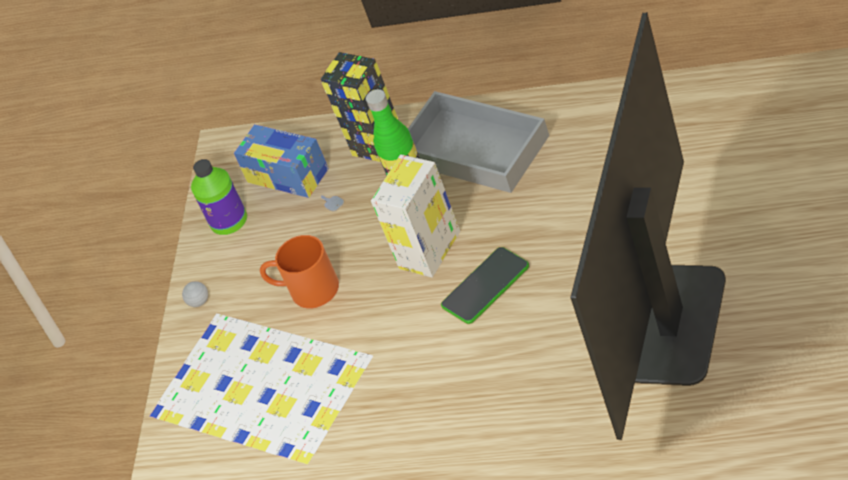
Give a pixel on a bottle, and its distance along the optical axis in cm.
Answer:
(217, 198), 345.7 cm

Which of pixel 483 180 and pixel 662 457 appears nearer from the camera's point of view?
pixel 662 457

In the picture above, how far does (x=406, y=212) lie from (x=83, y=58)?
222.9 cm

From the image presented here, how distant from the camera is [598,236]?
2.817 metres

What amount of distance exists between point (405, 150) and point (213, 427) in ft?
1.737

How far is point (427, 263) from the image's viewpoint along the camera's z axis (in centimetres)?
331.8

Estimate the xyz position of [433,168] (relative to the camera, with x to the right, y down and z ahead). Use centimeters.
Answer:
(1.5, -11.0, 327.1)

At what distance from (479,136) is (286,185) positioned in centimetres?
33.0

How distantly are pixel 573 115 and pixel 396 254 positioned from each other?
39.8 centimetres

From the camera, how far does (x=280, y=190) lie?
3553 mm

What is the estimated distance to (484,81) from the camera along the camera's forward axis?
15.889 ft

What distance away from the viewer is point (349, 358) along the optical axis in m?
3.278

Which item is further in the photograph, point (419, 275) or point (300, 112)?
point (300, 112)

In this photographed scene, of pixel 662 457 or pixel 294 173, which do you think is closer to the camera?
pixel 662 457

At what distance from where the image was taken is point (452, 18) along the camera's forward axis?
5.009 m

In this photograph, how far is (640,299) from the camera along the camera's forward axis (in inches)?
119.38

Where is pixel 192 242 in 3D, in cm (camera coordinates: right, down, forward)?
(-38.4, 0.4, 353.0)

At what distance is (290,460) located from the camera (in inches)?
125.15
